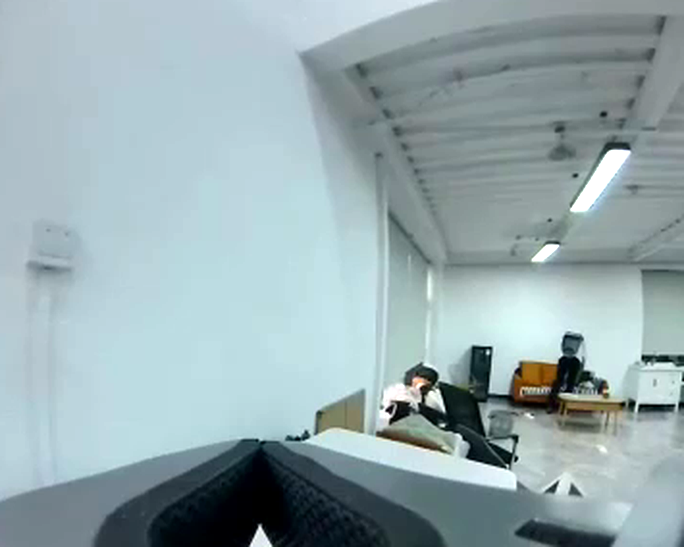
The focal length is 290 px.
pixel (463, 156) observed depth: 2.59 m.
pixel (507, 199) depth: 3.35 m.
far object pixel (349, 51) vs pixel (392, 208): Pixel (392, 208).
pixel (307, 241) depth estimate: 1.18 m.
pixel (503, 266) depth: 5.56 m.
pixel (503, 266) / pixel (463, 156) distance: 3.68 m.
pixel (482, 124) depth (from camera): 2.11 m.
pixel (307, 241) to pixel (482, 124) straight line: 1.82 m.
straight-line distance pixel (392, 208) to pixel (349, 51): 1.97 m.
